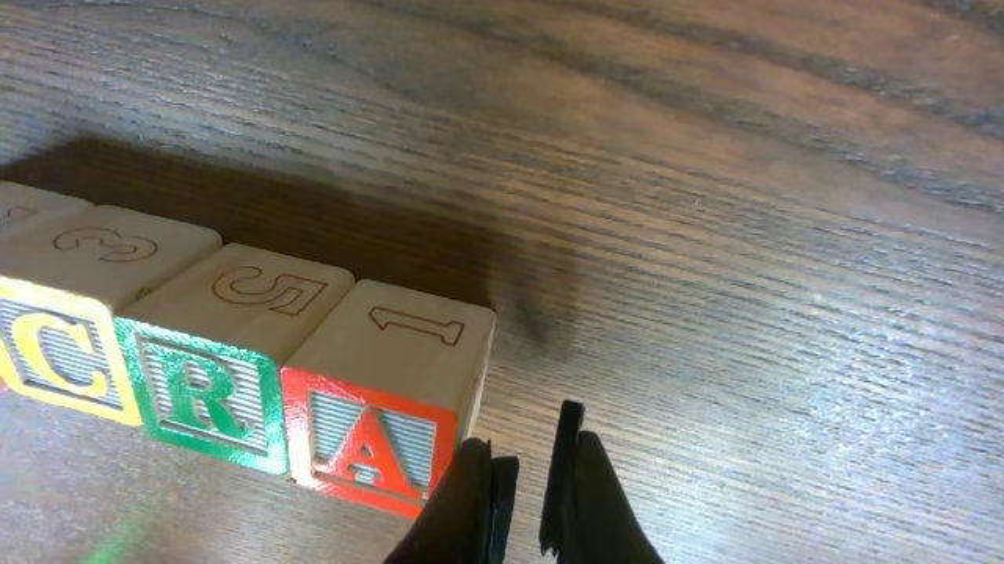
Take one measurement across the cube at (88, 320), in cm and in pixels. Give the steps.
Real span ≈ 4.1 cm
Endpoints: (64, 407), (119, 209)
Span in the image = √((119 - 64)² + (407 - 209)²) = 205 px
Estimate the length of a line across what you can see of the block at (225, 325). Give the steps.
Real span ≈ 4.0 cm
Endpoints: (185, 447), (252, 248)
Span in the image = √((252 - 185)² + (447 - 248)²) = 210 px
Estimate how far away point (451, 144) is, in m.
0.09
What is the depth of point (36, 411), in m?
0.15
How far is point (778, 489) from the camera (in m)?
0.11
